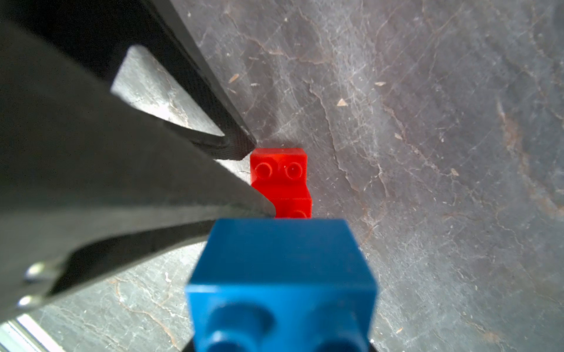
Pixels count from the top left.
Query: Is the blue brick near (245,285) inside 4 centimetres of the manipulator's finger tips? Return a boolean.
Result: false
